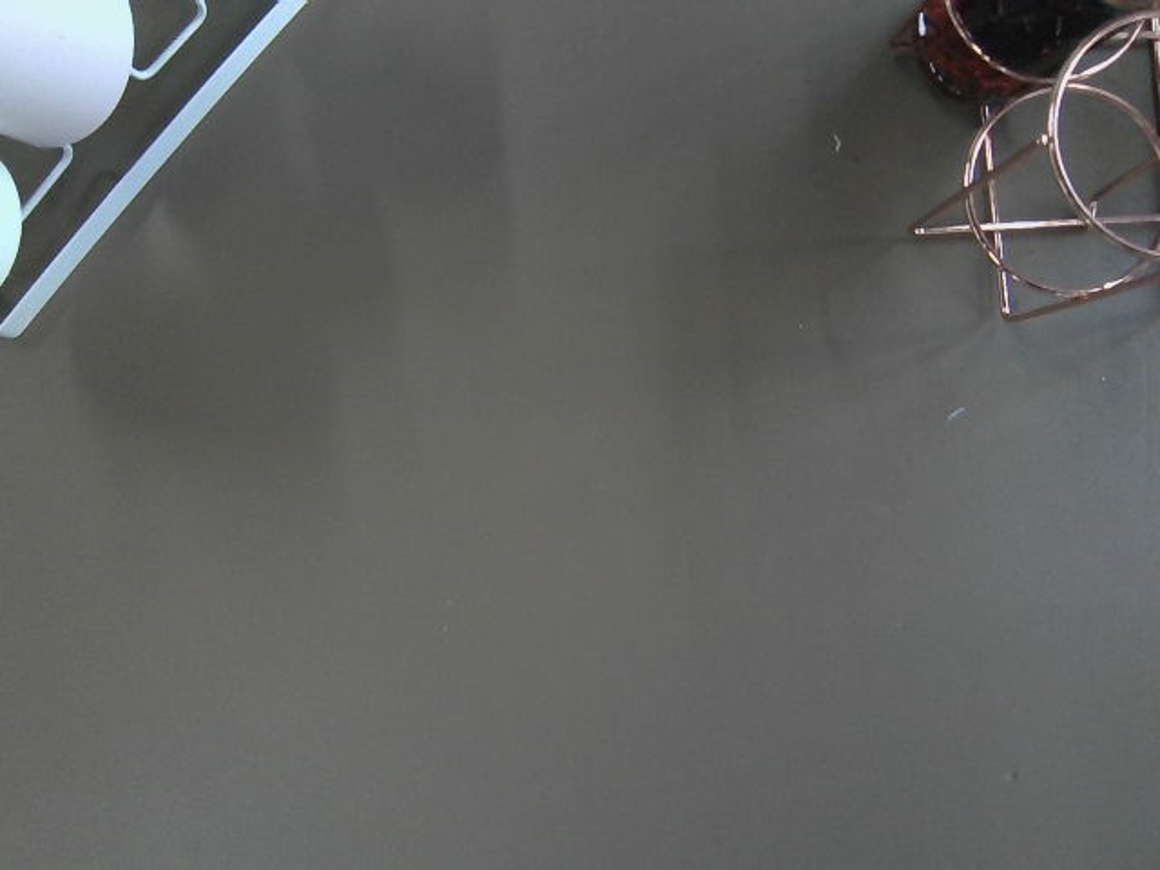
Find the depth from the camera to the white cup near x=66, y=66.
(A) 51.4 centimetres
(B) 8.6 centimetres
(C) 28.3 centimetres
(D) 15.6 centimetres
C
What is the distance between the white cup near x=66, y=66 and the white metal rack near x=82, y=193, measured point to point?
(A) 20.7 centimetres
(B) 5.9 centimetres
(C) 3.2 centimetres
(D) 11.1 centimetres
D
